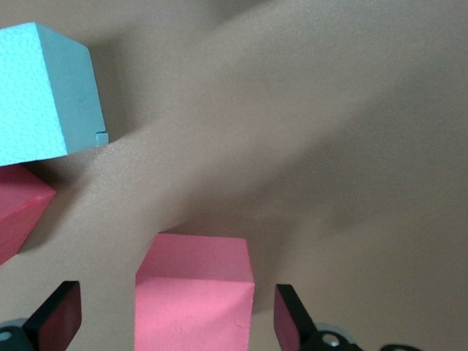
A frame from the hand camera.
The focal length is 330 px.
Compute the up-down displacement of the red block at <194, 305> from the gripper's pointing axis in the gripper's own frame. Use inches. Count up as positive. -0.1
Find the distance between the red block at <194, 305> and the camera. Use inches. 6.5
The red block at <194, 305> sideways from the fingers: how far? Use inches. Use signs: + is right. 0.3
